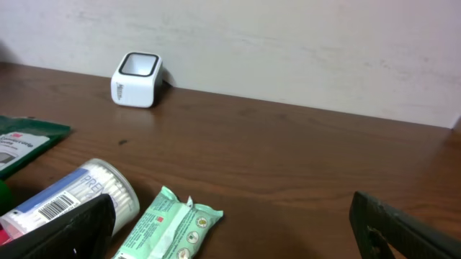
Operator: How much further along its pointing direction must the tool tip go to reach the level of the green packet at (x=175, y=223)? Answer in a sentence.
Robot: The forward offset of the green packet at (x=175, y=223) from the gripper's fingertips along the tool axis is 10.7 centimeters.
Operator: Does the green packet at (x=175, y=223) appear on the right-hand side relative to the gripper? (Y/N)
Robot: N.
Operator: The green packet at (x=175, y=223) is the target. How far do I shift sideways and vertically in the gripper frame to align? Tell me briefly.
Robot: The gripper should go 5.6 centimeters left and 11.9 centimeters down.
